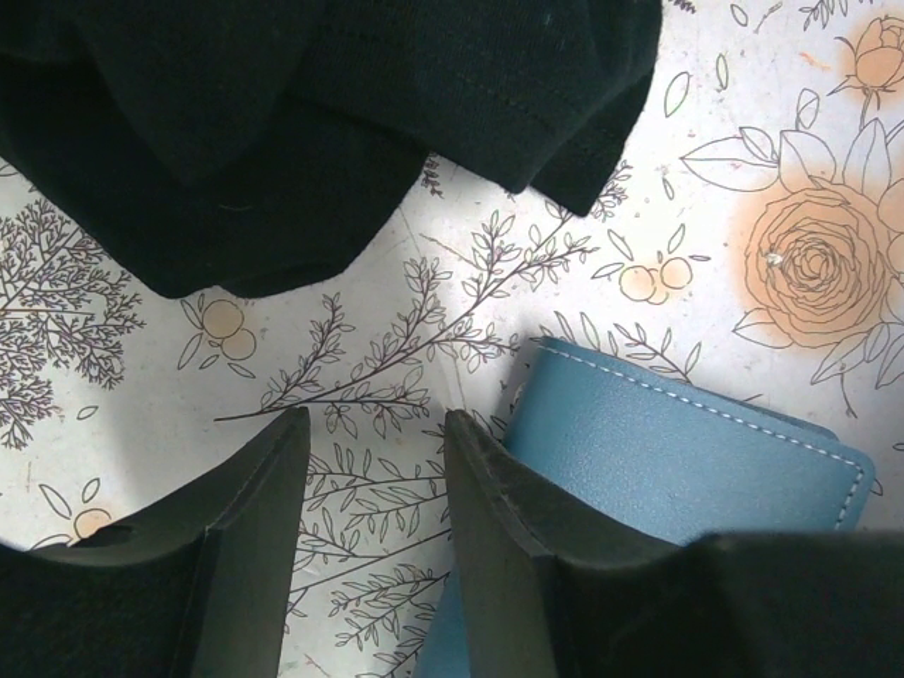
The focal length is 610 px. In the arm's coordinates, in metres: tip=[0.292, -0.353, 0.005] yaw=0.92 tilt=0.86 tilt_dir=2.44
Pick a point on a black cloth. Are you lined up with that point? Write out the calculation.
Black cloth: at (209, 127)
Spot straight below the gripper: (377, 419)
Error right in the image ≈ -0.025 m
Error up in the image ≈ 0.048 m
Image right, in the arm's axes = (cos(yaw), sin(yaw)) = (cos(0.92), sin(0.92)) = (0.606, 0.796)
Image up, in the arm's axes = (-sin(yaw), cos(yaw)) = (-0.796, 0.606)
Move = error right × image right + error up × image up = -0.025 × (0.606, 0.796) + 0.048 × (-0.796, 0.606) = (-0.053, 0.009) m
Target = tip + move = (0.292, -0.353) + (-0.053, 0.009) = (0.239, -0.344) m
Length of the move = √((-0.053)² + 0.009²) = 0.054 m
Lined up (within 0.02 m)? 0.054 ≥ 0.02, so no
